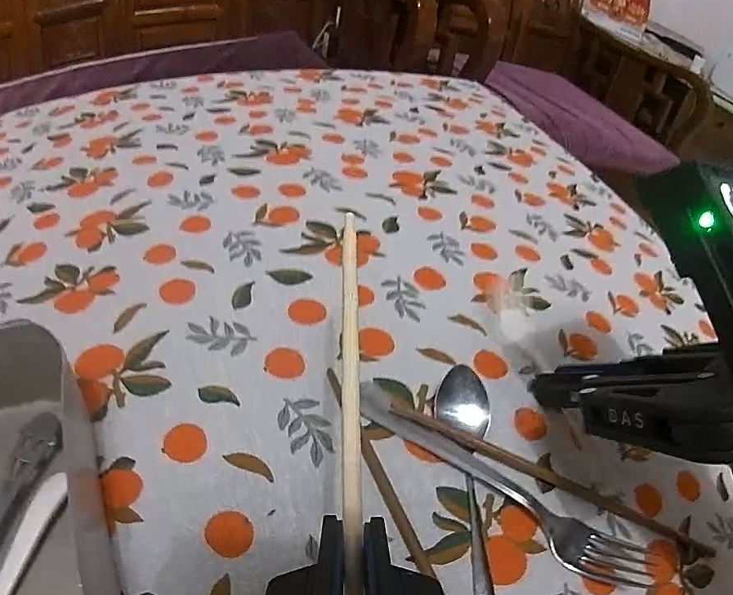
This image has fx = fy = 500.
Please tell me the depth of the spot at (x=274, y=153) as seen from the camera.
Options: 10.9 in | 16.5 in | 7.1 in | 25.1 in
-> 16.5 in
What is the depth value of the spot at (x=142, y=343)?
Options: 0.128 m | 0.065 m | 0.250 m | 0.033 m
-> 0.250 m
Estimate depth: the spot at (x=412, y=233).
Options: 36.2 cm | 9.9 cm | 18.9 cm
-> 36.2 cm
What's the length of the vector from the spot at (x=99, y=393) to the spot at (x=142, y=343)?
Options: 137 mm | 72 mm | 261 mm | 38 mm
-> 38 mm
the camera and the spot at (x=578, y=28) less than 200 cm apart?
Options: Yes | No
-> Yes
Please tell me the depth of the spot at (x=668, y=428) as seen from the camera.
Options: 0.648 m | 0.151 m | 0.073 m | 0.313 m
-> 0.151 m
